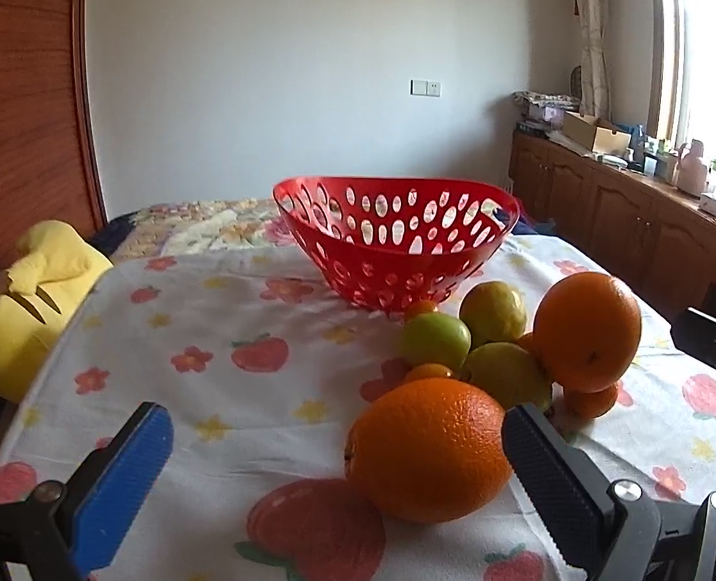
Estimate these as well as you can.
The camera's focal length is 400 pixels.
What distance separates point <530, 174> from the camera?
[1] 4204 mm
[2] 8675 mm
[3] 17901 mm
[4] 2037 mm
[4] 2037 mm
What is the Euclidean distance between point <530, 174> and point <304, 549>?
[1] 2269 mm
[2] 1137 mm
[1] 2269 mm
Measured from the camera, is point <380, 83> farther than point <304, 549>?
[1] Yes
[2] No
[1] Yes
Report the depth value at point <203, 497>.
[1] 196 mm
[2] 684 mm
[3] 366 mm
[1] 196 mm
What's the z-distance of point <261, 488> from the camera?
[1] 447 mm
[2] 971 mm
[3] 95 mm
[4] 206 mm
[4] 206 mm
